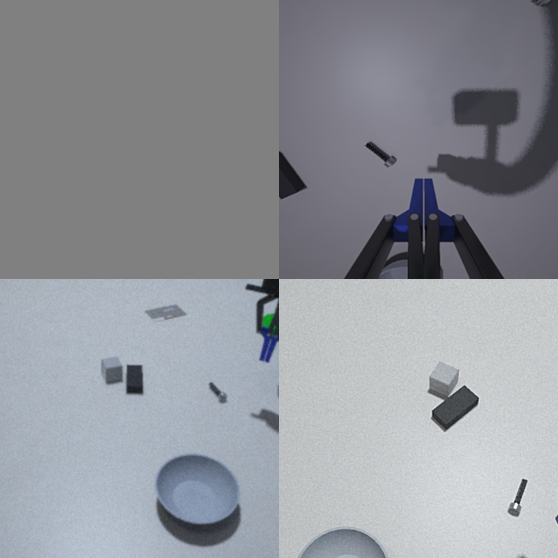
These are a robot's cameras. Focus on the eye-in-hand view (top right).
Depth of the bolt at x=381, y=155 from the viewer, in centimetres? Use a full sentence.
The bolt at x=381, y=155 is at a depth of 23 centimetres.

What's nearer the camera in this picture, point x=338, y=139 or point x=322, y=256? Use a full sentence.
Of the two, point x=338, y=139 and point x=322, y=256, the one nearest the camera is point x=338, y=139.

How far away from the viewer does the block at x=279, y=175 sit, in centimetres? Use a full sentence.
In this image, the depth of the block at x=279, y=175 is roughly 24 centimetres.

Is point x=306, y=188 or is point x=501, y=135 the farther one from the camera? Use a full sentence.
Comparing point x=306, y=188 with point x=501, y=135, the object at greater depth is point x=306, y=188.

